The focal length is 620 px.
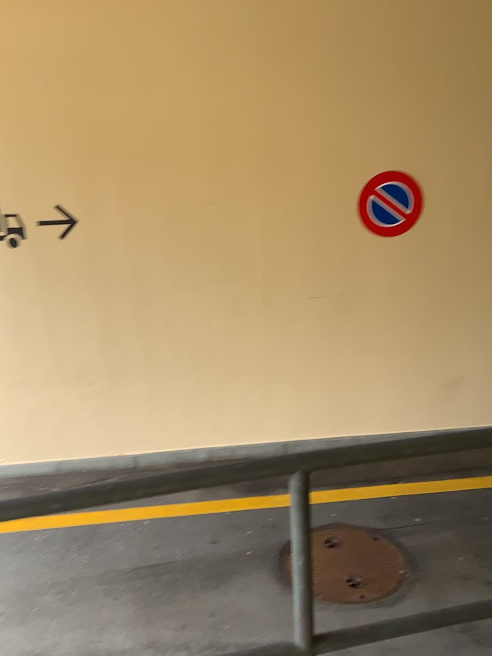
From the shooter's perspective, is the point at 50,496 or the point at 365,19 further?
the point at 365,19

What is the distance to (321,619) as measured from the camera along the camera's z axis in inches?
135

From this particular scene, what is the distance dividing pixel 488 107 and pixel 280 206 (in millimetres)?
1690

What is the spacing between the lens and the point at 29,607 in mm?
3600

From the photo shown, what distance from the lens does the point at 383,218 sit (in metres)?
4.75

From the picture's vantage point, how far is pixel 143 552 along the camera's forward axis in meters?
4.10

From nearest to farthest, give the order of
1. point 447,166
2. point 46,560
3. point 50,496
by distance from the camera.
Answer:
point 50,496 → point 46,560 → point 447,166

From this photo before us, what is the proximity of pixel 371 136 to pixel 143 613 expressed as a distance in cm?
356

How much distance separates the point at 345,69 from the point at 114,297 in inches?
95.3

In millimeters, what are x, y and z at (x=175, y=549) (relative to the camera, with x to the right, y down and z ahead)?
(-465, 1459, 4120)

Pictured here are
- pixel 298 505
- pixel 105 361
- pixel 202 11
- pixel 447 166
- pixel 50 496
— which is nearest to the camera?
pixel 50 496

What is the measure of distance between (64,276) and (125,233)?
1.94 feet

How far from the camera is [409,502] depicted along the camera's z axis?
4.47m

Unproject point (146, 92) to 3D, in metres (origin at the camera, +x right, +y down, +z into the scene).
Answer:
(-0.72, -1.69, 4.45)

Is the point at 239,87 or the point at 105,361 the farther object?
the point at 105,361

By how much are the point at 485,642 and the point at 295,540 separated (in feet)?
7.88

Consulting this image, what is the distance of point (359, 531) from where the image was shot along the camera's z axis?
13.7 ft

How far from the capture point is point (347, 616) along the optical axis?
3411 mm

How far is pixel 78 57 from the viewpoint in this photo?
4.36 meters

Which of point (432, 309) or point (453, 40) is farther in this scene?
point (432, 309)

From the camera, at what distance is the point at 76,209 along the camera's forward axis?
15.3 ft

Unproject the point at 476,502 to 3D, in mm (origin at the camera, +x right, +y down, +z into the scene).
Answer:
(1625, 1227, 4394)

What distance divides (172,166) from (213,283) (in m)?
0.94
